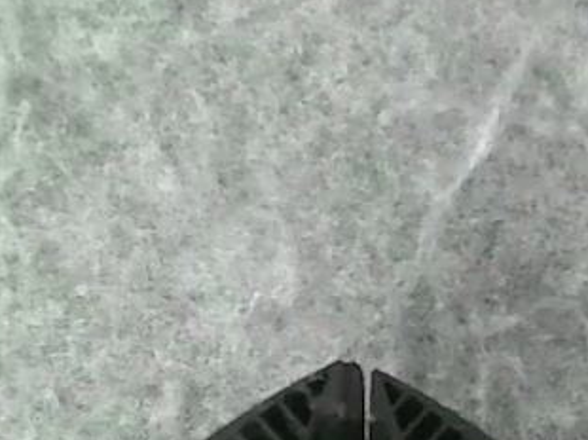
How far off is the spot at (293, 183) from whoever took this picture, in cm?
Roughly 14.5 cm.
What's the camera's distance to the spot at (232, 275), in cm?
Its depth is about 14.6 cm.
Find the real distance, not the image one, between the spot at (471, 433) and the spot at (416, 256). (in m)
roughly 0.038 m
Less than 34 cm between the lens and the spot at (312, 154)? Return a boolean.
True
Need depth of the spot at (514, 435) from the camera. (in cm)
Roughly 13.0 cm.
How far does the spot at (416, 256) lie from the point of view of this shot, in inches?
Somewhere near 5.4 in.
